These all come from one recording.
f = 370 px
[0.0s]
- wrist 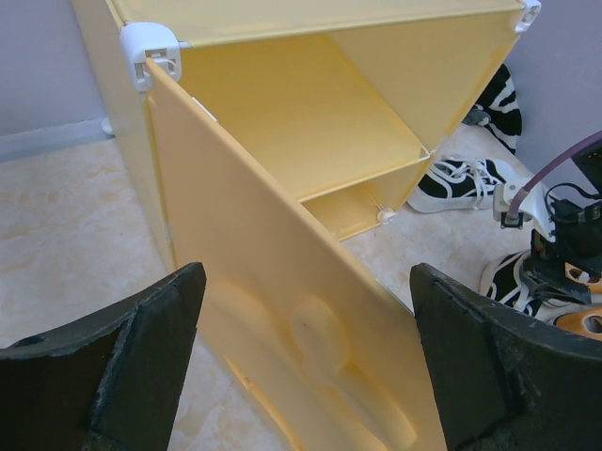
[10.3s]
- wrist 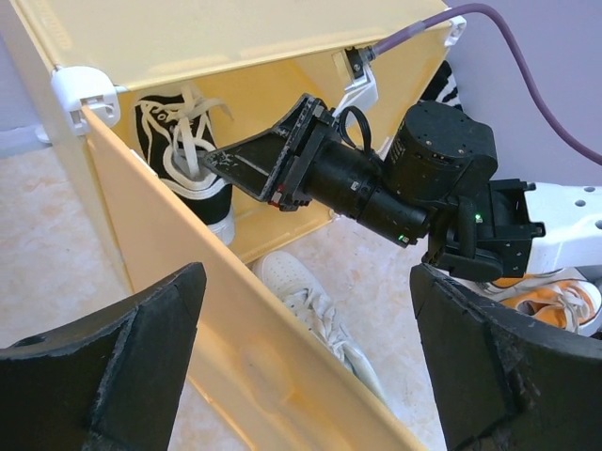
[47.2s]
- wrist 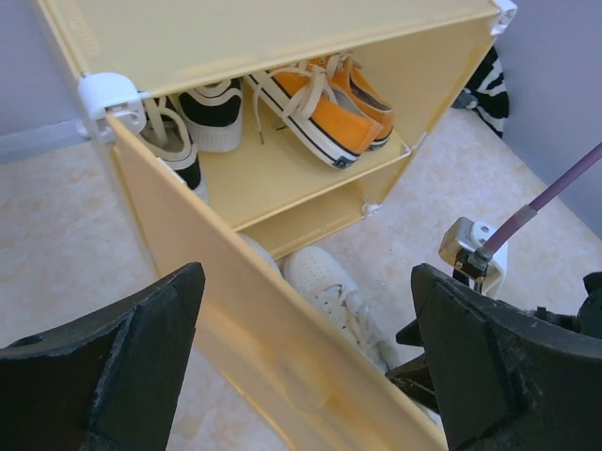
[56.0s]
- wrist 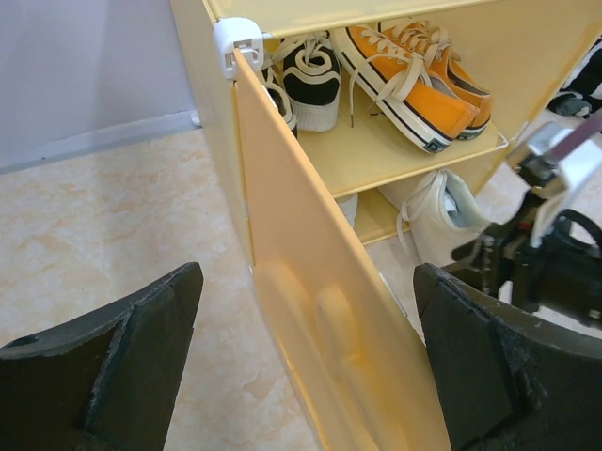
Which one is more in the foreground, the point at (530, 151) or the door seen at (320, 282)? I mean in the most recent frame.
The door seen at (320, 282)
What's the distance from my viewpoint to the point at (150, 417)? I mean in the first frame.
4.0 inches
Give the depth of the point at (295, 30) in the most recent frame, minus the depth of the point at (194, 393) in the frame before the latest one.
-8.6 inches
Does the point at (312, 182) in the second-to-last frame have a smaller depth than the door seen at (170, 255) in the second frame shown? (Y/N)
N
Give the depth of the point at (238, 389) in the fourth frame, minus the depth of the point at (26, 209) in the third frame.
-2.7 inches
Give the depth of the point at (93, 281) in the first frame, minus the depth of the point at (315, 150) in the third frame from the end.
7.0 inches
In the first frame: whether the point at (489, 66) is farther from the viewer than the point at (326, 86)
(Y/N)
N
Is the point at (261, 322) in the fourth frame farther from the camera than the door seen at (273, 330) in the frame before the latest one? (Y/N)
Y
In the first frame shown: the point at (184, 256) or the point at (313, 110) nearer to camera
The point at (184, 256)
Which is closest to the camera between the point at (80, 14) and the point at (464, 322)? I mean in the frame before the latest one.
The point at (464, 322)
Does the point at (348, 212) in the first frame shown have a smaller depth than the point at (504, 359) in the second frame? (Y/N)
N
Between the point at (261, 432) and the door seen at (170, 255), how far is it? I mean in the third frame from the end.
6.4 inches
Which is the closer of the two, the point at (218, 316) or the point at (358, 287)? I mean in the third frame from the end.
The point at (218, 316)
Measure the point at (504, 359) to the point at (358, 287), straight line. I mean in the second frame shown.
20.3 inches
